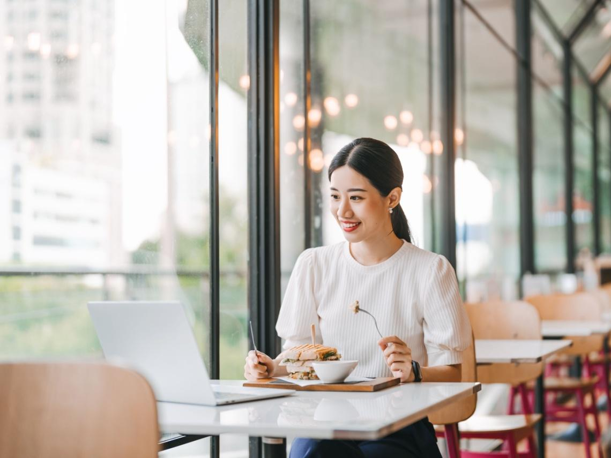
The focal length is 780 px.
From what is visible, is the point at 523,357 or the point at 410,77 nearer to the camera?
the point at 523,357

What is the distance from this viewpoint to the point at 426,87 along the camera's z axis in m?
4.37

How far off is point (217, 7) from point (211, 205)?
64 cm

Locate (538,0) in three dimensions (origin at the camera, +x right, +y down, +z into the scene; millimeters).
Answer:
(2026, -1986, 6785)

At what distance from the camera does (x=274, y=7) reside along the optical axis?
9.00ft

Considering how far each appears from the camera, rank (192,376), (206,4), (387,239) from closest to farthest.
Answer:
(192,376)
(387,239)
(206,4)

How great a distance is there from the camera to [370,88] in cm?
379

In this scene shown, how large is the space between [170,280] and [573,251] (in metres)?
6.85

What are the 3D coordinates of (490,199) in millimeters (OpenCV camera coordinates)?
(1370, -218, 5770)

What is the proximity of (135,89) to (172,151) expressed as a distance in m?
0.21

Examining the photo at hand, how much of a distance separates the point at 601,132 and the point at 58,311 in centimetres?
1010

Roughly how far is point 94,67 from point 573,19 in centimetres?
683

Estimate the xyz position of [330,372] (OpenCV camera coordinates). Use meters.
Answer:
(0.05, 0.31, 1.68)

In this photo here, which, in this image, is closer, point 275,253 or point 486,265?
point 275,253

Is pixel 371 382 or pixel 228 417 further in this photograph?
pixel 371 382

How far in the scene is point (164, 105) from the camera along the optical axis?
234cm

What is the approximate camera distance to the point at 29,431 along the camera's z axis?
1187 millimetres

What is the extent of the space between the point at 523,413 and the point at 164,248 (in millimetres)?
2328

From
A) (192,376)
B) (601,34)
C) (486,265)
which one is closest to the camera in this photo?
(192,376)

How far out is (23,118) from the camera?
219 cm

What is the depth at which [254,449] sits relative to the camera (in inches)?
105

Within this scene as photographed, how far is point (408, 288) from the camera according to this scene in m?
1.99

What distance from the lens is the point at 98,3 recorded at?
7.32ft
